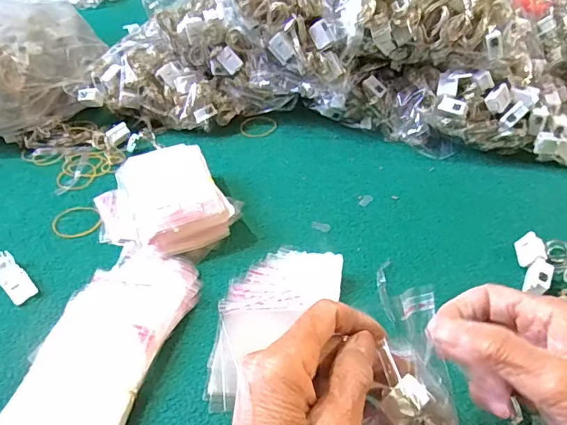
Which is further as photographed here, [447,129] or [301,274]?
[447,129]

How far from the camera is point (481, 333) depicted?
0.783ft

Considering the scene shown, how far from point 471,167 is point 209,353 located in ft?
1.097

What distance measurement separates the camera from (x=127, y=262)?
39.8 centimetres

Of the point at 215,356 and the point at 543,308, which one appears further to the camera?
the point at 215,356

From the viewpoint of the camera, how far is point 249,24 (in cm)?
50.2

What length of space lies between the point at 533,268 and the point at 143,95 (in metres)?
0.435

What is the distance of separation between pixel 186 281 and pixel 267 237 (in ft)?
0.281

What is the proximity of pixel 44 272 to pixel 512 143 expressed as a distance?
0.468m

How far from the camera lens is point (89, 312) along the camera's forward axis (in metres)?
0.358

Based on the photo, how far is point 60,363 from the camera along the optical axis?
326 mm

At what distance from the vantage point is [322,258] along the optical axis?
1.287ft

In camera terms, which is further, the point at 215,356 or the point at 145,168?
the point at 145,168

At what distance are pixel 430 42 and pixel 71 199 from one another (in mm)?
393

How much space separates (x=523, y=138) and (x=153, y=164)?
1.230ft

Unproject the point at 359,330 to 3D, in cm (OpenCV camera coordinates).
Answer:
(4.1, 6.4, 25.4)

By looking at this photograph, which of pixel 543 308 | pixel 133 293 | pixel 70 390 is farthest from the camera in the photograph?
pixel 133 293

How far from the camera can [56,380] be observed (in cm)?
31.8

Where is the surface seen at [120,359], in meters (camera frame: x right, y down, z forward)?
(-0.114, 0.103, 0.332)

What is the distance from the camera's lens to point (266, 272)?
1.310 ft

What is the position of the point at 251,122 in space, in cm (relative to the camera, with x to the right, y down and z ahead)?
(-4.0, -11.0, 57.8)

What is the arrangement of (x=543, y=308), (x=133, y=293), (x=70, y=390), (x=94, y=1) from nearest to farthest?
(x=543, y=308) → (x=70, y=390) → (x=133, y=293) → (x=94, y=1)

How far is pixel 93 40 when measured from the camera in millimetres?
637
